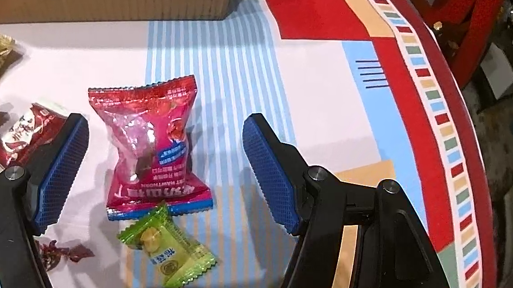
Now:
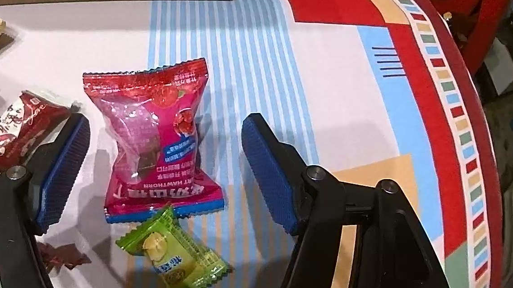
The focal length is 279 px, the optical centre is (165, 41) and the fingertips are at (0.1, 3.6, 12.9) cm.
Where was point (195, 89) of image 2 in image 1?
[185, 102]
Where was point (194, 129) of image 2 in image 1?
[185, 137]
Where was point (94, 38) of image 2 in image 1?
[96, 56]
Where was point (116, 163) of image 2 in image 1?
[117, 167]
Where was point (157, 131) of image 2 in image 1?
[153, 138]
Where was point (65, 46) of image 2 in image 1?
[70, 63]
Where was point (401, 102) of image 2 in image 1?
[383, 112]
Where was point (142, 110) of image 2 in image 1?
[139, 119]
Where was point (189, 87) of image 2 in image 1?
[180, 100]
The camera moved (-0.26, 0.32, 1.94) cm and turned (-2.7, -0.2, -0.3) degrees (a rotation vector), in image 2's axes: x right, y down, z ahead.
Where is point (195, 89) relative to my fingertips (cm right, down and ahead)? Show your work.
Match in image 1: (185, 102)
Lens distortion: small
Corrected for the turn = (185, 102) rotated by (2.7, 0.2, 0.3) degrees = (186, 88)
Shift in x = 186 - 195 = -9 px, too small to triangulate
Depth by eye: about 12.0 cm
Right of the camera = (x - centre x) * depth / focal length = (195 - 165) * 12.0 / 279 = 1.3 cm
Down from the camera = (y - centre y) * depth / focal length = (89 - 41) * 12.0 / 279 = 2.1 cm
Offset = (right, down, depth) - fingertips = (1.3, 2.1, 12.0) - (0.1, 3.6, 12.9) = (1.2, -1.5, -0.9) cm
Between the fingers? maybe
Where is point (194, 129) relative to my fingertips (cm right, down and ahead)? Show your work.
Match in image 1: (185, 137)
Lens distortion: small
Corrected for the turn = (185, 137) rotated by (2.7, 0.2, 0.3) degrees = (185, 123)
Shift in x = 185 - 194 = -9 px, too small to triangulate
Depth by eye: about 11.7 cm
Right of the camera = (x - centre x) * depth / focal length = (194 - 165) * 11.7 / 279 = 1.2 cm
Down from the camera = (y - centre y) * depth / focal length = (129 - 41) * 11.7 / 279 = 3.7 cm
Offset = (right, down, depth) - fingertips = (1.2, 3.7, 11.7) - (0.1, 3.6, 12.9) = (1.1, 0.1, -1.2) cm
Between the fingers? yes
